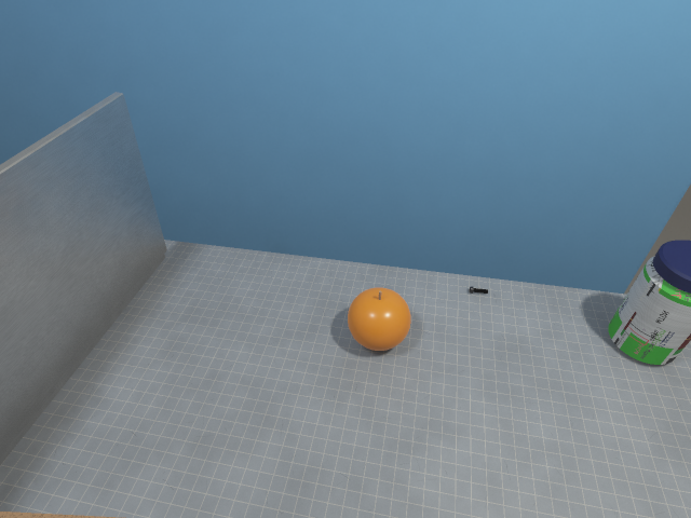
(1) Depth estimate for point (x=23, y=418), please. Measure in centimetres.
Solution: 36.0
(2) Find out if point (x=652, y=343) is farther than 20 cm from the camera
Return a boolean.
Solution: True
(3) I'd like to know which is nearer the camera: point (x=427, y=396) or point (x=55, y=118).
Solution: point (x=427, y=396)
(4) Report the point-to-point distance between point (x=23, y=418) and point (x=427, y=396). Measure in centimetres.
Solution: 34.7
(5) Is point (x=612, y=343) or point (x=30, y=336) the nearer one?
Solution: point (x=30, y=336)
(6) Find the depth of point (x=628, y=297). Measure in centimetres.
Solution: 39.3
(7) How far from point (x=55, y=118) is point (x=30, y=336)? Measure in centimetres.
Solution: 53.5
